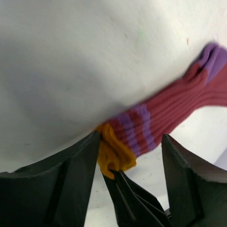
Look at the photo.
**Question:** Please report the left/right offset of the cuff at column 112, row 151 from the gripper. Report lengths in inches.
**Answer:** 0.7 inches left

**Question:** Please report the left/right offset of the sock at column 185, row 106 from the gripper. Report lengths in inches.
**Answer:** 2.5 inches right

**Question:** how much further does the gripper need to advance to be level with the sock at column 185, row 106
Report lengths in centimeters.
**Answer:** 7.1 centimeters

